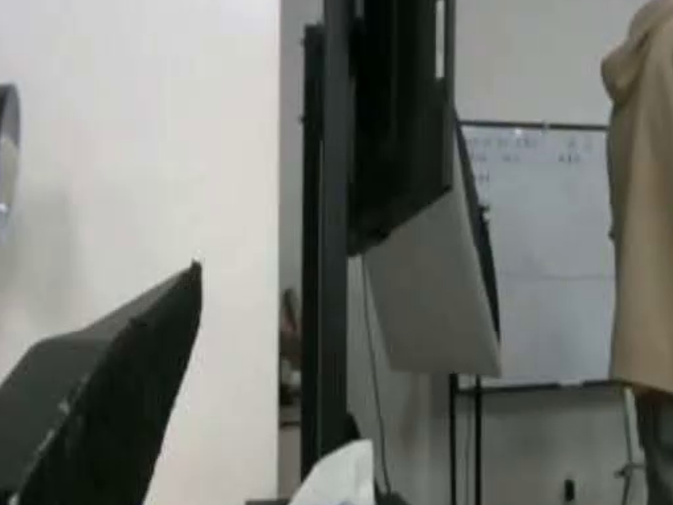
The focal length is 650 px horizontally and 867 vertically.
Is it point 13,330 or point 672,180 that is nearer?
point 13,330

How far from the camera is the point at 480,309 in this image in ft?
6.388

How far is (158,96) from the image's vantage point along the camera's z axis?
93.1 cm

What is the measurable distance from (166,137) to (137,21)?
0.121m

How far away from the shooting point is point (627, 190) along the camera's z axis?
1449 mm

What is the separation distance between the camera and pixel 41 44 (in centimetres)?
91.6

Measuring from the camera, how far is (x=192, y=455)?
0.911m

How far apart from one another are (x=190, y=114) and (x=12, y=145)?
0.972 feet

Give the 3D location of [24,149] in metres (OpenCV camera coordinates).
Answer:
(-0.408, -0.101, 0.910)

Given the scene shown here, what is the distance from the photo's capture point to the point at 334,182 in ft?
3.417

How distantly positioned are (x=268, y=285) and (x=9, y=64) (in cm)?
39.8

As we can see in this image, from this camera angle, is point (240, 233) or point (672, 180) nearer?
point (240, 233)

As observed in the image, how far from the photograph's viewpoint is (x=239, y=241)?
93.4cm

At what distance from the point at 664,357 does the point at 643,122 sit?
39.4 centimetres

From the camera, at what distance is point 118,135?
36.44 inches

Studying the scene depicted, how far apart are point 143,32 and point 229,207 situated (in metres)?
0.210

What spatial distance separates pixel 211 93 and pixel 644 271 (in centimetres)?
99.5

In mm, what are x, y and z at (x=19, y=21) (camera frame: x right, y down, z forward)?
(-413, -226, 913)

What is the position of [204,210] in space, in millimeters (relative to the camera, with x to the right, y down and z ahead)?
(-180, -44, 933)

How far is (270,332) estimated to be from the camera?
932mm

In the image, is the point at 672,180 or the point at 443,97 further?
the point at 672,180
